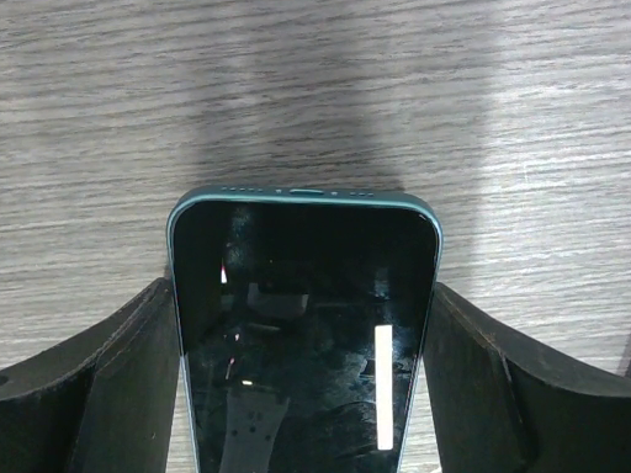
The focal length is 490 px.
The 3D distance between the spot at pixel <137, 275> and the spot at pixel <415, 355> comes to 88 mm.
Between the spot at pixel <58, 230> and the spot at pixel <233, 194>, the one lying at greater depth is the spot at pixel <58, 230>.
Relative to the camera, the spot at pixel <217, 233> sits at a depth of 125 mm.
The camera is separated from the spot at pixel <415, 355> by 141 mm.
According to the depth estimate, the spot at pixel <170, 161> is 135 mm from the camera.
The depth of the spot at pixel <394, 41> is 122 mm.
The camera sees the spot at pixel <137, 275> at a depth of 150 mm.
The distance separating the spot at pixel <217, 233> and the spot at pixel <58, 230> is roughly 55 mm.
